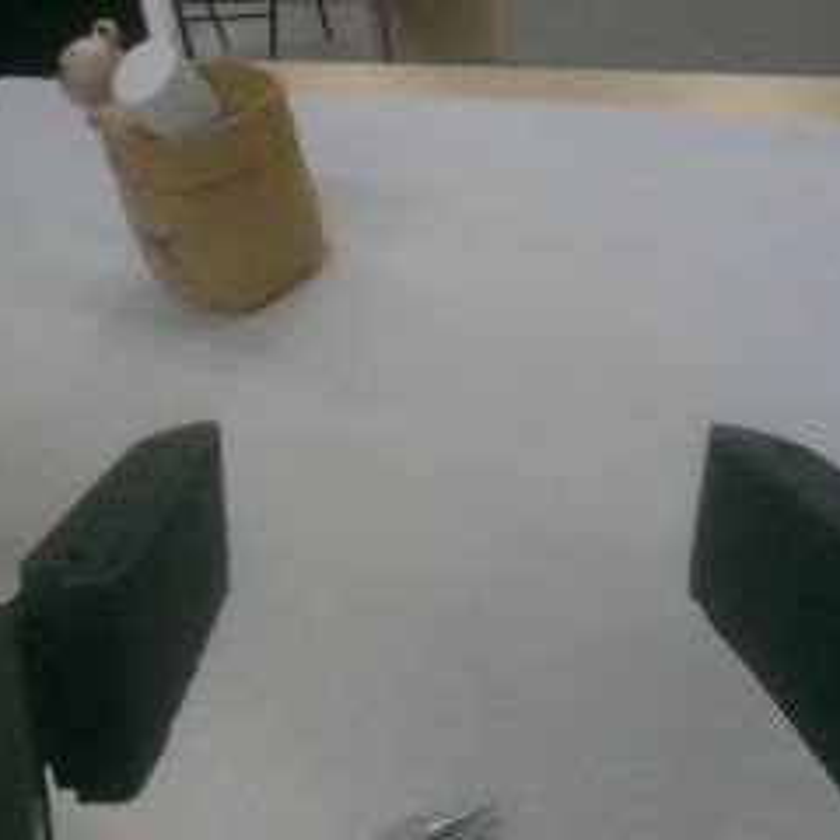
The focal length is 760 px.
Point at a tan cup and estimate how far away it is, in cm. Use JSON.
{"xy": [218, 201], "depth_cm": 27.8}
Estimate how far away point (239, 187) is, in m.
0.278
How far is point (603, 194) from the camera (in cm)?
33.8
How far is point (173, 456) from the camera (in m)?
0.089
